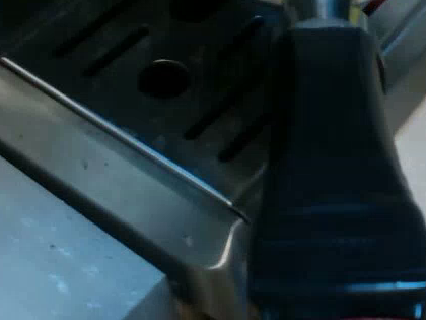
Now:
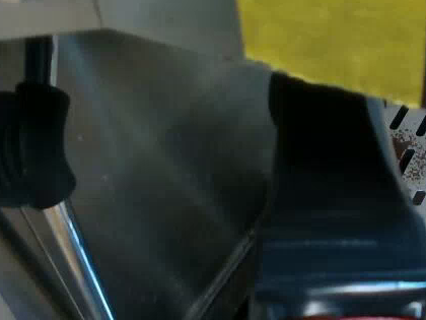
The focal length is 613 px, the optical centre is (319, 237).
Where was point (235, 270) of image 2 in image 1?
out of view
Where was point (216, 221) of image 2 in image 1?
out of view
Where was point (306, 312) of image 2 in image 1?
moved
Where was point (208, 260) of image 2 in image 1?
out of view
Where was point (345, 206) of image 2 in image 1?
moved
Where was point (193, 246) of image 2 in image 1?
out of view
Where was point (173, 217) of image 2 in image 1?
out of view
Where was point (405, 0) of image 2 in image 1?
out of view
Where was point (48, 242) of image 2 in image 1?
out of view
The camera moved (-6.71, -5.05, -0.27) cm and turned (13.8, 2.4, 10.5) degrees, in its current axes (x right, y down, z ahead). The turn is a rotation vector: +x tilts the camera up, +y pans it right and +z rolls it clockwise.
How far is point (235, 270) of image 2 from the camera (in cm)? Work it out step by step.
In image 1: out of view, so can't triangulate
Depth by eye: about 28.3 cm
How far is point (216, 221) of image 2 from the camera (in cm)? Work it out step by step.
In image 1: out of view, so can't triangulate
Depth by eye: about 26.3 cm
